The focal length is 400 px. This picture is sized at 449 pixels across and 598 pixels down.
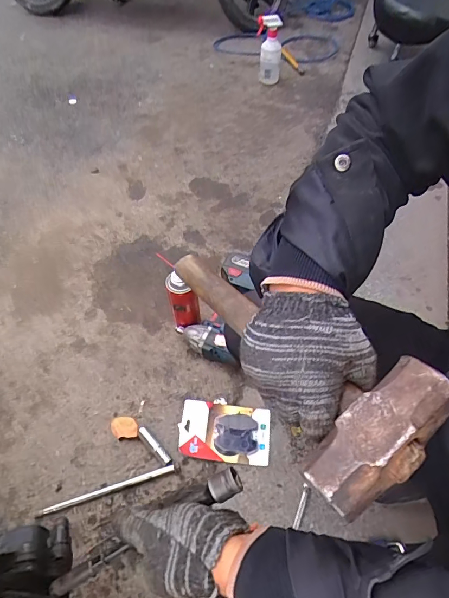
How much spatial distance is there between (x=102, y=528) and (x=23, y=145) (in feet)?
3.84

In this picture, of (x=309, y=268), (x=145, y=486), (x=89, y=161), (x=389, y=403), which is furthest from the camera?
(x=89, y=161)

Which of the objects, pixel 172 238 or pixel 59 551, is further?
pixel 172 238

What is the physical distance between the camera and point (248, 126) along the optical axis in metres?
1.35

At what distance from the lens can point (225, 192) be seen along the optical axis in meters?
1.15

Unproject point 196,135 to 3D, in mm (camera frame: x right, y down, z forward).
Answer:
(-91, -535, 1298)

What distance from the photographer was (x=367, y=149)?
1.087 ft

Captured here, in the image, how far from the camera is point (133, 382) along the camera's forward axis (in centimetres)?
80.5

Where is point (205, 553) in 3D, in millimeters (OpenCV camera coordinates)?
(-15, 200, 312)

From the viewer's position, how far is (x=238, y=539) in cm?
32.3

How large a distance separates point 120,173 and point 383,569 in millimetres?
1123

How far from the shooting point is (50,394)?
0.79 meters

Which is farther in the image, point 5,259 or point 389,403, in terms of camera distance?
point 5,259

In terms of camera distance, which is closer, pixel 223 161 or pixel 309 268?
pixel 309 268

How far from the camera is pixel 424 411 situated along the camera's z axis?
26.0cm

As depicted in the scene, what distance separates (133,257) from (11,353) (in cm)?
35.2

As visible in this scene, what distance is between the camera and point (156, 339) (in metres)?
0.87

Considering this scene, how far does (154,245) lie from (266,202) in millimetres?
344

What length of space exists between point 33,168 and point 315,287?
1.22 meters

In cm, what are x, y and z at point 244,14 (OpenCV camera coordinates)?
(8.4, -120.5, 167.8)

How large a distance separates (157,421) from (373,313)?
0.45 metres

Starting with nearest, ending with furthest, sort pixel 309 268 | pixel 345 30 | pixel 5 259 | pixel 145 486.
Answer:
pixel 309 268, pixel 145 486, pixel 5 259, pixel 345 30

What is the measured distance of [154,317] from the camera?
0.90m
